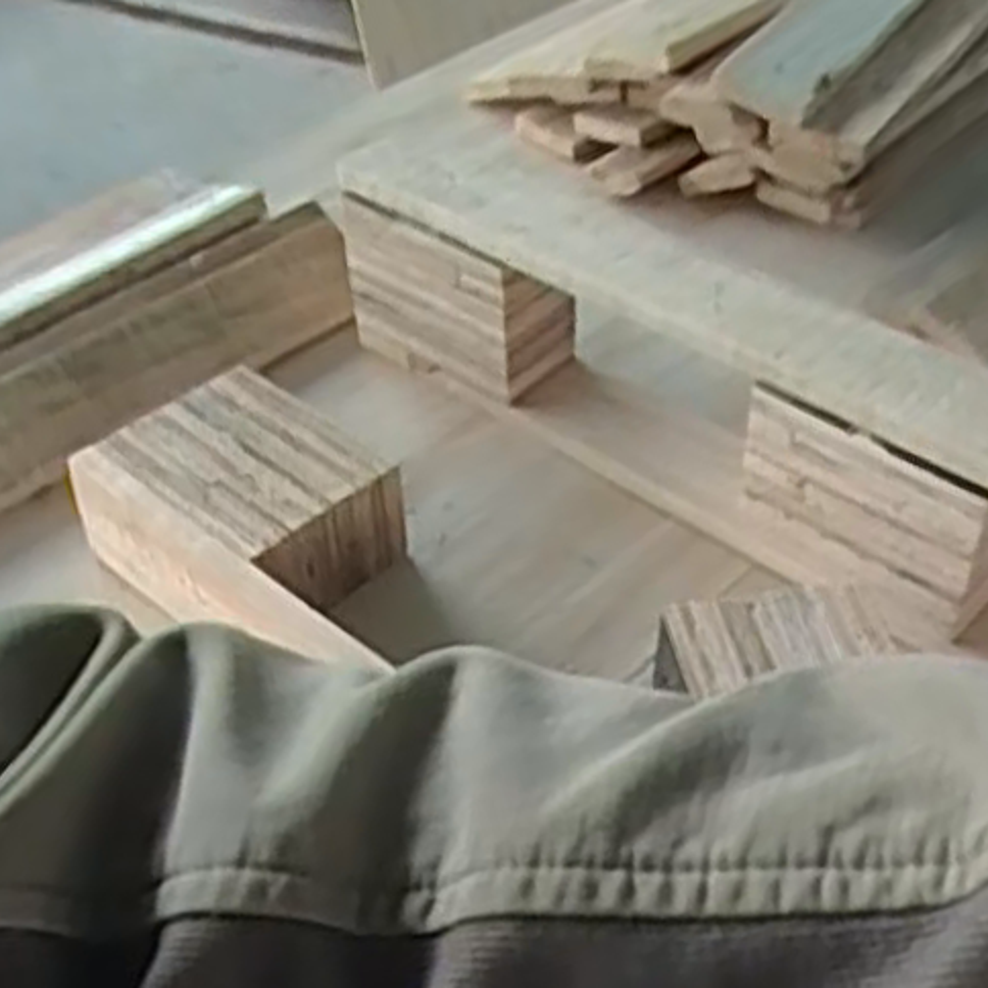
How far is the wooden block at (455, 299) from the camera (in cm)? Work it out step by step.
Edges: (334, 216), (576, 327)
Physical size ≈ 15.9 cm
Size in the image = √((576 − 334)² + (327 − 216)²) = 266 px
Focal length ≈ 1420 px
Depth = focal length × physical size ÷ size in the image = 1420 × 15.9 ÷ 266 = 84.9 cm
